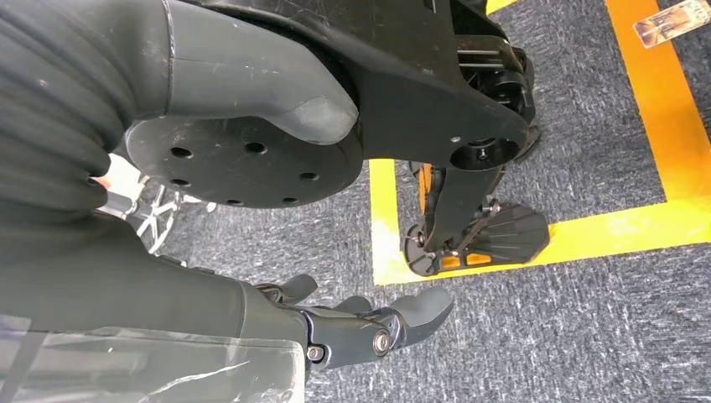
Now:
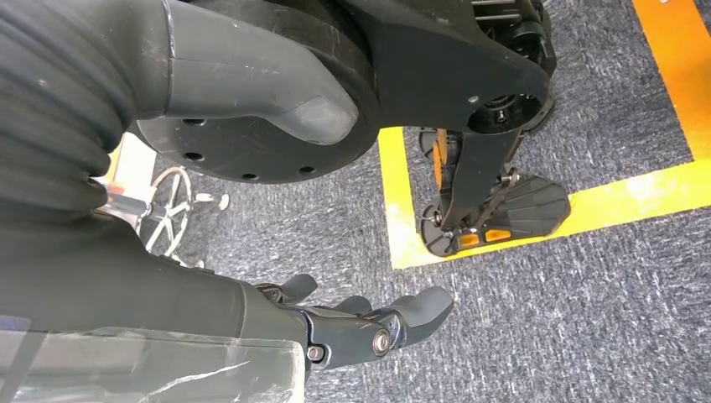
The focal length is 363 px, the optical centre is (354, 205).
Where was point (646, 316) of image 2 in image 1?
[614, 348]
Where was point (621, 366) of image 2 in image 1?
[588, 396]
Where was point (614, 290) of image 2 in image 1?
[586, 321]
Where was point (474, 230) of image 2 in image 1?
[455, 253]
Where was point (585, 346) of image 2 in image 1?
[555, 374]
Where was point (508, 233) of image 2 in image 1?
[488, 258]
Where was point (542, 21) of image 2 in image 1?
[525, 71]
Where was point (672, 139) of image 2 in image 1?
[648, 179]
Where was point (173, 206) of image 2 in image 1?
[160, 204]
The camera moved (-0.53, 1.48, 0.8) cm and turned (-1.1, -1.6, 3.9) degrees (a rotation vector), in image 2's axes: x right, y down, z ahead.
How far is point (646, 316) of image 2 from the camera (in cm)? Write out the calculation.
In image 1: (614, 348)
Lens distortion: small
With the camera's turn undone = (614, 348) rotated by (1.1, 1.6, -3.9) degrees = (637, 324)
Parallax in x = 637 - 646 = -9 px, too small to triangulate
Depth ≈ 47.0 cm
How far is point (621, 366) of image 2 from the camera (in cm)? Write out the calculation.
In image 1: (588, 396)
Lens distortion: small
With the camera's turn undone = (588, 396) rotated by (1.1, 1.6, -3.9) degrees = (613, 374)
Parallax in x = 613 - 621 = -8 px, too small to triangulate
Depth ≈ 47.2 cm
